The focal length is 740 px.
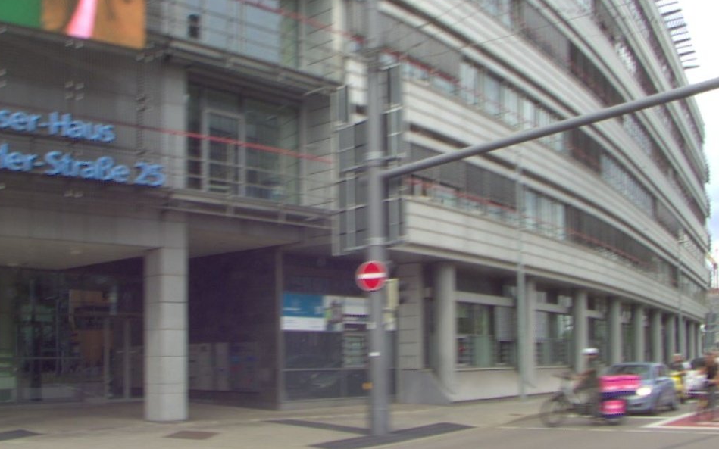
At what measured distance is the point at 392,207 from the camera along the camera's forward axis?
16.6 meters

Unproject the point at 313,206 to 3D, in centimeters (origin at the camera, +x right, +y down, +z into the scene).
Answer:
(-124, -45, 1988)

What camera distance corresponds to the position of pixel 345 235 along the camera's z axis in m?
17.7

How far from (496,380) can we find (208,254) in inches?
429

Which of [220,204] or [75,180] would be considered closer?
[75,180]

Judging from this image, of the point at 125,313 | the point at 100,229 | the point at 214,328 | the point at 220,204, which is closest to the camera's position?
the point at 100,229

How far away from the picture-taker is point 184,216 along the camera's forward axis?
1712cm

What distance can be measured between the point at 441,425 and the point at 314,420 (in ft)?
9.98

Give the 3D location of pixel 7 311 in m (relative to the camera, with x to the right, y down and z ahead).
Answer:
(-9.43, 2.16, 18.88)

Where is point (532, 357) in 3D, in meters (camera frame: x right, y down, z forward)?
(6.24, 4.68, 27.82)

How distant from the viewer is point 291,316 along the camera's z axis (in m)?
20.5

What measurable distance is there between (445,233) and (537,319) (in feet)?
31.5

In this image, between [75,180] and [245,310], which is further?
[245,310]

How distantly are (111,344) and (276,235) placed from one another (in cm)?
899

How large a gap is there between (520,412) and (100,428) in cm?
1181

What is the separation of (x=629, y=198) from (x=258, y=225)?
26905mm

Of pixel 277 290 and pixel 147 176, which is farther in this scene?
pixel 277 290

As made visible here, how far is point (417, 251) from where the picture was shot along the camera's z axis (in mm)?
21509

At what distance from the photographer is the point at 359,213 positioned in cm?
1753

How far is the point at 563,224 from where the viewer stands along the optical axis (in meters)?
31.1

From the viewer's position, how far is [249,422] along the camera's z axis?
55.5 ft

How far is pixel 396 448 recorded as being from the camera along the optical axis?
14056mm

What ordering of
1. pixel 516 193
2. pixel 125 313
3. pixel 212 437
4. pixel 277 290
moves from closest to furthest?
1. pixel 212 437
2. pixel 277 290
3. pixel 125 313
4. pixel 516 193
